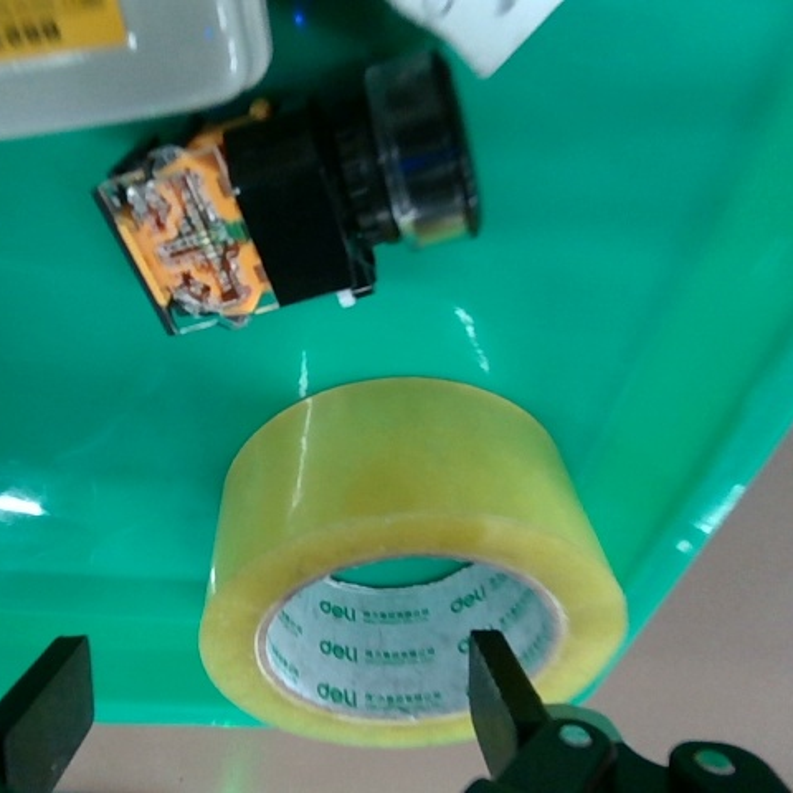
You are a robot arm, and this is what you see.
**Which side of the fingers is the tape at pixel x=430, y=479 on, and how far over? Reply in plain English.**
Taken left-right from the claw, the tape at pixel x=430, y=479 is located 3.6cm right.

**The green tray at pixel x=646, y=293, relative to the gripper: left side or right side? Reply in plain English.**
To line up with the green tray at pixel x=646, y=293, the gripper must shift right.

